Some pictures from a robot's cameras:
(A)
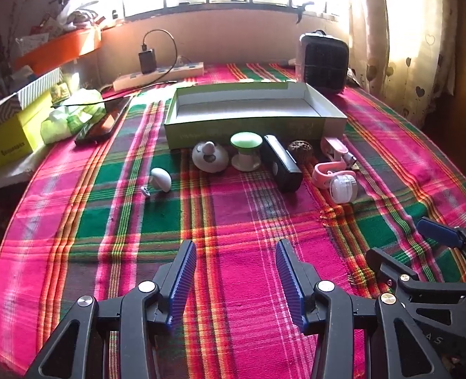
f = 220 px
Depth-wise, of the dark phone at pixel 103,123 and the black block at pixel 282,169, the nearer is the black block.
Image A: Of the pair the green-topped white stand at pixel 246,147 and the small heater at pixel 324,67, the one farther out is the small heater.
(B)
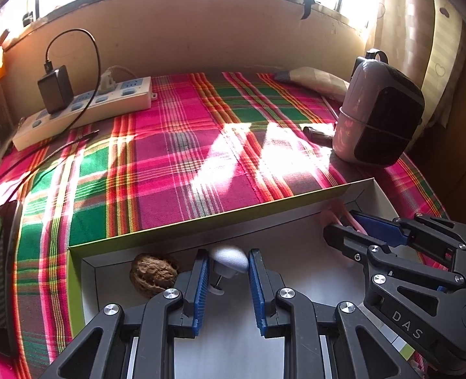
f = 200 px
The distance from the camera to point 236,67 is 383mm.
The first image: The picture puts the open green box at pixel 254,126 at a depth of 251mm.
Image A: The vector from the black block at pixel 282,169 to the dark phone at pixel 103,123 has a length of 320mm.
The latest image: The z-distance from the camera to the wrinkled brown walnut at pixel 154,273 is 92mm.
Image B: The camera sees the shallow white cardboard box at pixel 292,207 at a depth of 132mm.
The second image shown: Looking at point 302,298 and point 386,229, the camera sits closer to point 302,298.
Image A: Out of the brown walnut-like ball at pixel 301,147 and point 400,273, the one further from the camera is the brown walnut-like ball at pixel 301,147.
